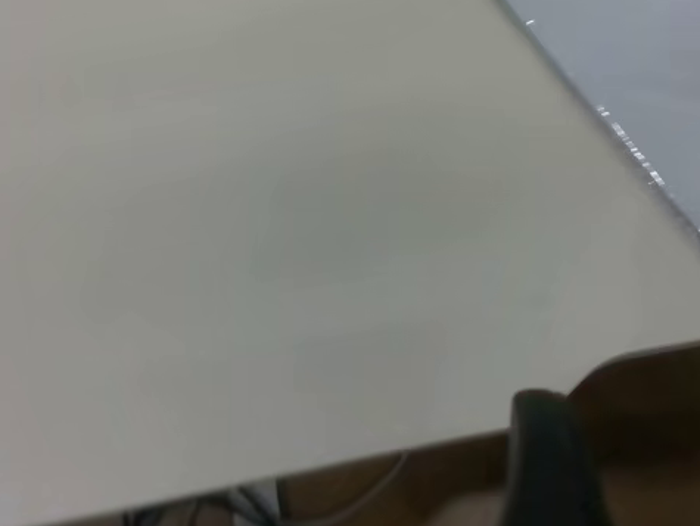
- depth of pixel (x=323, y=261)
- 0.476 metres.
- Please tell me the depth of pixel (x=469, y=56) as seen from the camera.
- 0.503 metres.
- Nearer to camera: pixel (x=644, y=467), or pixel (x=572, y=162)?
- Pixel (x=572, y=162).
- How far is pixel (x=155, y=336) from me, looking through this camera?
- 0.473 metres.
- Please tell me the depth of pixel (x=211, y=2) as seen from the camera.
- 0.528 metres.
